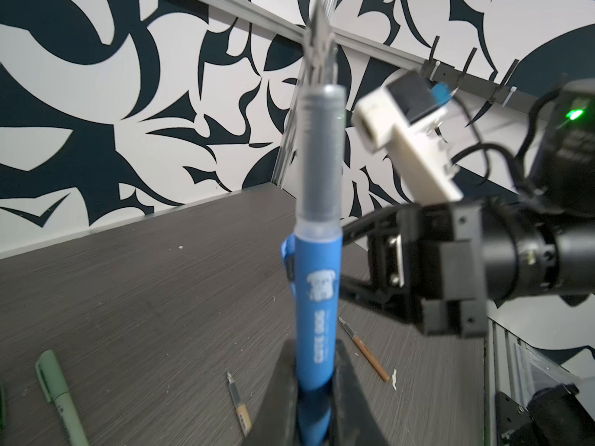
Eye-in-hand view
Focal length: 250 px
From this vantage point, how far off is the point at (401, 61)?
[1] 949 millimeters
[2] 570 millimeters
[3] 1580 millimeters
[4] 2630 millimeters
2
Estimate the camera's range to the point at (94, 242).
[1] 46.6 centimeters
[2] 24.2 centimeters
1
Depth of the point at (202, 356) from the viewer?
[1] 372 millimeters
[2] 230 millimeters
1
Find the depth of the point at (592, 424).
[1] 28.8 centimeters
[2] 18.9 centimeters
1
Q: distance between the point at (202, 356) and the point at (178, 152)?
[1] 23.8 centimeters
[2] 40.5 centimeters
2
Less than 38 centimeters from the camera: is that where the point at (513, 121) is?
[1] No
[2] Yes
1
